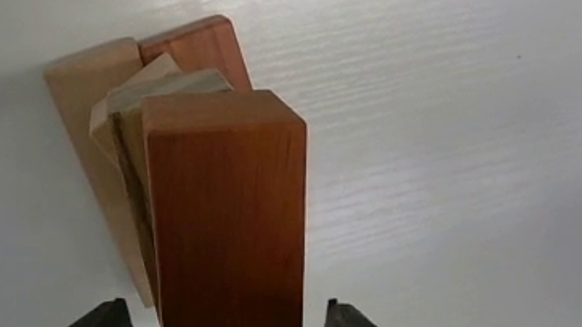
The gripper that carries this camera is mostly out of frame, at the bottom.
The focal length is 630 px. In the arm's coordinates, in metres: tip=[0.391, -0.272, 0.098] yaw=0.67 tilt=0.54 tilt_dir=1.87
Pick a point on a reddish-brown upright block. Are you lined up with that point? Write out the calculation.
Reddish-brown upright block: at (223, 234)
Where the gripper would land: (224, 312)
Error right in the picture ≈ -0.003 m
Error up in the picture ≈ 0.027 m
Picture right, in the arm's axes = (cos(yaw), sin(yaw)) = (cos(0.67), sin(0.67)) = (0.784, 0.621)
Picture up, in the arm's axes = (-sin(yaw), cos(yaw)) = (-0.621, 0.784)
Move = error right × picture right + error up × picture up = -0.003 × (0.784, 0.621) + 0.027 × (-0.621, 0.784) = (-0.019, 0.019) m
Target = tip + move = (0.391, -0.272) + (-0.019, 0.019) = (0.372, -0.253) m
Distance to move = √((-0.019)² + 0.019²) = 0.027 m
Lined up (within 0.02 m)? 0.027 ≥ 0.02, so no
